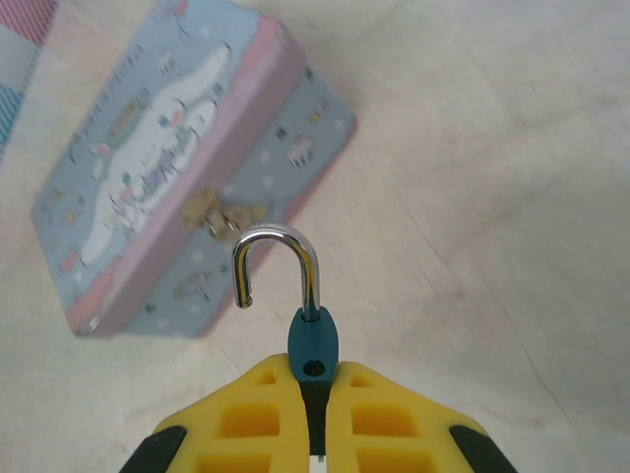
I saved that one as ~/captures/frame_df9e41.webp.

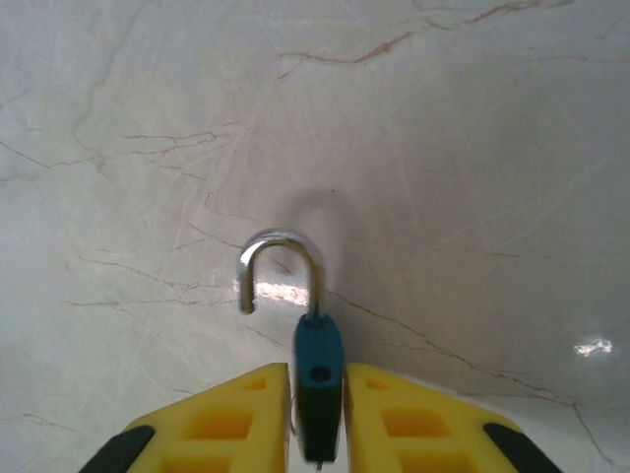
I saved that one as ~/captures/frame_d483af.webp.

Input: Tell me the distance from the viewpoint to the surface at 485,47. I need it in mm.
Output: Somewhere near 74 millimeters.
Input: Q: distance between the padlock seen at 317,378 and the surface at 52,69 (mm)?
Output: Somewhere around 116 millimeters.
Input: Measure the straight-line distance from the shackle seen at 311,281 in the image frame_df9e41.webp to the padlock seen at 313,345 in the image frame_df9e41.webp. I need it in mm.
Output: It's about 14 millimeters.
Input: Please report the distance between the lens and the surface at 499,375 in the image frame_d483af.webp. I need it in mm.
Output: 90 millimeters or so.
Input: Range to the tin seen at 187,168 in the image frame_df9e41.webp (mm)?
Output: It's 170 millimeters away.
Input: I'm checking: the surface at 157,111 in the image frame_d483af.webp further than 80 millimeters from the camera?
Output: Yes
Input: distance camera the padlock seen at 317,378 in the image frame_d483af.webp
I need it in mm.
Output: Close to 84 millimeters.
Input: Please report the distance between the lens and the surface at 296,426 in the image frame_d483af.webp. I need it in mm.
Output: 90 millimeters from the camera.
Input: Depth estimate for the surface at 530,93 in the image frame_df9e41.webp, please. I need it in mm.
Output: The depth is 173 millimeters.
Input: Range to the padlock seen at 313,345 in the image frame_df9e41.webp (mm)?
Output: Its depth is about 86 millimeters.
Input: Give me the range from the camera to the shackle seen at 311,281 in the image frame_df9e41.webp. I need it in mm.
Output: Roughly 86 millimeters from the viewpoint.
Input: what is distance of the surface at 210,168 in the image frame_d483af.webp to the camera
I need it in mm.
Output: The surface at 210,168 in the image frame_d483af.webp sits about 104 millimeters away.
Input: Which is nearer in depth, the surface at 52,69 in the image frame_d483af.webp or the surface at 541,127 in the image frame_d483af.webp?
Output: The surface at 541,127 in the image frame_d483af.webp, by the look of it.
